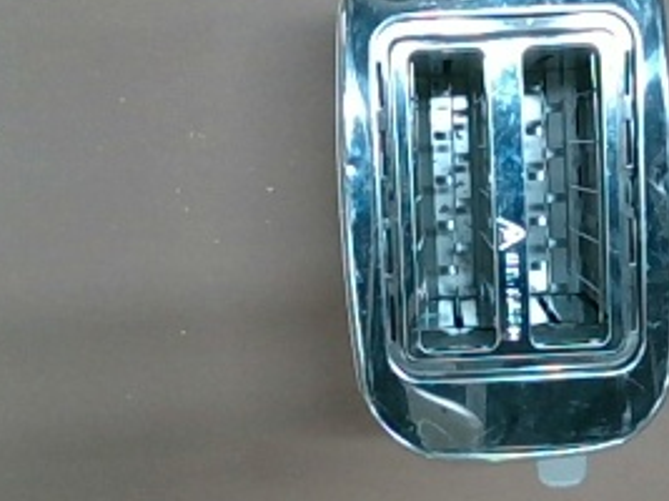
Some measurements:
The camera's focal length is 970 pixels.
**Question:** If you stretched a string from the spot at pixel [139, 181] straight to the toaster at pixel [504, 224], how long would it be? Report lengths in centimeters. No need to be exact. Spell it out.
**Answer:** twenty-eight centimetres

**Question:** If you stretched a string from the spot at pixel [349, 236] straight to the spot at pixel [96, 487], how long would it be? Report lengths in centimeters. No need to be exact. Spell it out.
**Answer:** thirty-one centimetres

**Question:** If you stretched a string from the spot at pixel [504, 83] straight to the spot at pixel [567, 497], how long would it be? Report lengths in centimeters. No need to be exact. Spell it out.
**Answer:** thirty-two centimetres

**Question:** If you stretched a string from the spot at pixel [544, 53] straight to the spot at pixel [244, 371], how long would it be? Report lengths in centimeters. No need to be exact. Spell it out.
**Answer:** thirty-one centimetres

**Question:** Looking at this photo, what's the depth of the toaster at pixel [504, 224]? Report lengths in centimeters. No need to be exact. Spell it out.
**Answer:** forty-four centimetres

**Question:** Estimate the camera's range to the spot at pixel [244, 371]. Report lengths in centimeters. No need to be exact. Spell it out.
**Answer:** sixty-four centimetres

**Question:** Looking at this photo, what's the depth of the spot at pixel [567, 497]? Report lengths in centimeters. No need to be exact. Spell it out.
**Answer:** sixty-three centimetres

